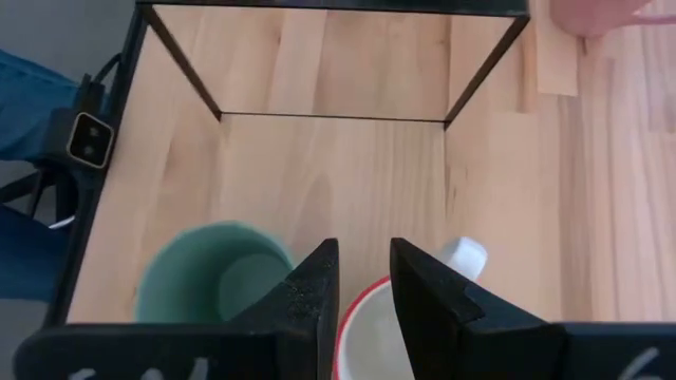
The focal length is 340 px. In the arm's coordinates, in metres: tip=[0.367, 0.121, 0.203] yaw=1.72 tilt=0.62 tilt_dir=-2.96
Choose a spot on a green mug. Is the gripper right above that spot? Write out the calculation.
Green mug: at (219, 267)
Where the gripper would land: (352, 271)
Gap right in the picture ≈ -0.099 m
Gap up in the picture ≈ 0.001 m
Picture right, in the arm's axes = (cos(yaw), sin(yaw)) = (cos(1.72), sin(1.72)) = (-0.149, 0.989)
Picture up, in the arm's axes = (-sin(yaw), cos(yaw)) = (-0.989, -0.149)
Move = gap right × picture right + gap up × picture up = -0.099 × (-0.149, 0.989) + 0.001 × (-0.989, -0.149) = (0.014, -0.098) m
Goal = tip + move = (0.367, 0.121) + (0.014, -0.098) = (0.381, 0.023) m
Length of the move = √(0.014² + (-0.098)²) = 0.099 m
Lined up (within 0.02 m)? 0.099 ≥ 0.02, so no
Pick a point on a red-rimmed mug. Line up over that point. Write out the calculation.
Red-rimmed mug: at (372, 357)
Where the gripper would land: (352, 271)
Gap right in the picture ≈ 0.007 m
Gap up in the picture ≈ -0.046 m
Picture right, in the arm's axes = (cos(yaw), sin(yaw)) = (cos(1.72), sin(1.72)) = (-0.149, 0.989)
Picture up, in the arm's axes = (-sin(yaw), cos(yaw)) = (-0.989, -0.149)
Move = gap right × picture right + gap up × picture up = 0.007 × (-0.149, 0.989) + (-0.046) × (-0.989, -0.149) = (0.044, 0.014) m
Goal = tip + move = (0.367, 0.121) + (0.044, 0.014) = (0.411, 0.135) m
Length of the move = √(0.044² + 0.014²) = 0.046 m
Lined up to begin with (within 0.02 m)? 0.046 ≥ 0.02, so no
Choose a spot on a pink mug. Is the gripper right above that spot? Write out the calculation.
Pink mug: at (585, 17)
Where the gripper would land: (352, 271)
Gap right in the picture ≈ 0.242 m
Gap up in the picture ≈ 0.254 m
Picture right, in the arm's axes = (cos(yaw), sin(yaw)) = (cos(1.72), sin(1.72)) = (-0.149, 0.989)
Picture up, in the arm's axes = (-sin(yaw), cos(yaw)) = (-0.989, -0.149)
Move = gap right × picture right + gap up × picture up = 0.242 × (-0.149, 0.989) + 0.254 × (-0.989, -0.149) = (-0.287, 0.201) m
Goal = tip + move = (0.367, 0.121) + (-0.287, 0.201) = (0.080, 0.322) m
Length of the move = √((-0.287)² + 0.201²) = 0.350 m
Lined up (within 0.02 m)? 0.350 ≥ 0.02, so no
